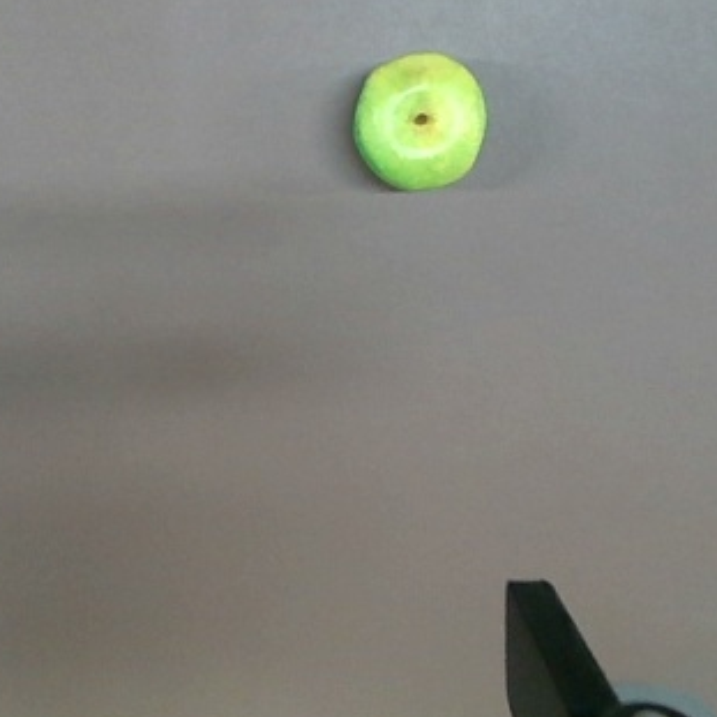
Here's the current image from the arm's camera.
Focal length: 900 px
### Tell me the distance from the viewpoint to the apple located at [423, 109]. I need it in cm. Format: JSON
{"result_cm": 49.7}

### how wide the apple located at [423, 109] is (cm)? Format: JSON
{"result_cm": 7.2}

